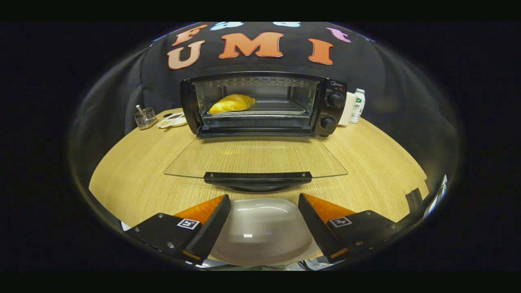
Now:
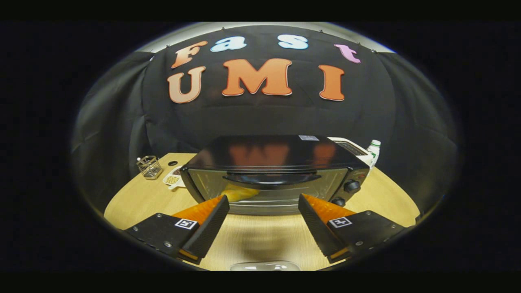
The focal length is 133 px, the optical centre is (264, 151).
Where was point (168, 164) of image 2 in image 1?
[163, 116]
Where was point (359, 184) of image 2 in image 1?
[340, 103]
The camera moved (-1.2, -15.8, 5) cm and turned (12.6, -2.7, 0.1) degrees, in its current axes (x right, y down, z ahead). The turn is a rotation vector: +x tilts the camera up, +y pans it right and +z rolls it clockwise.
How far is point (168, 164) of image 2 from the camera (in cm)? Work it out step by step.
Same point in image 1: (163, 116)
Lens distortion: too large to triangulate
Estimated depth ≈ 61.8 cm
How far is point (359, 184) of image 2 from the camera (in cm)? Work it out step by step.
Same point in image 1: (340, 103)
Lens distortion: too large to triangulate
Estimated depth ≈ 23.1 cm
